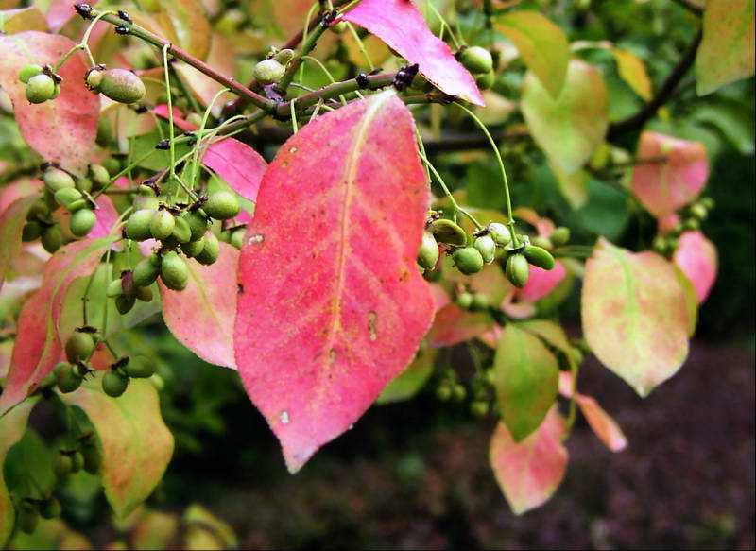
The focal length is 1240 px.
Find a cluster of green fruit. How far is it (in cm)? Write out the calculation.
Position in the image: (66, 200)
Edge pixels: (32, 240), (99, 164)
Span in pixels = √((99 − 32)² + (240 − 164)²) = 101 px
True span ≈ 2.4 cm
Distance = focal length × true span / span in pixels = 1240 × 2.4 / 101 = 29.5 cm
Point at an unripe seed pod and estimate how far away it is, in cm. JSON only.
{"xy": [122, 86], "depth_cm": 25.2}
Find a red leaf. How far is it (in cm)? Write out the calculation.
Position in the image: (334, 273)
Edge pixels: (294, 469), (368, 100)
Span in pixels = √((368 − 294)² + (469 − 100)²) = 376 px
True span ≈ 6.4 cm
Distance = focal length × true span / span in pixels = 1240 × 6.4 / 376 = 21.1 cm
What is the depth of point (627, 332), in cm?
34.0
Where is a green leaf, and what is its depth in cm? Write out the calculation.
Position in the image: (127, 439)
Edge pixels: (100, 373), (142, 502)
Span in pixels = √((142 − 100)² + (502 − 373)²) = 136 px
True span ≈ 3.5 cm
Distance = focal length × true span / span in pixels = 1240 × 3.5 / 136 = 31.9 cm
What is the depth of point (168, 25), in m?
0.355
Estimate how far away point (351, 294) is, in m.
0.211
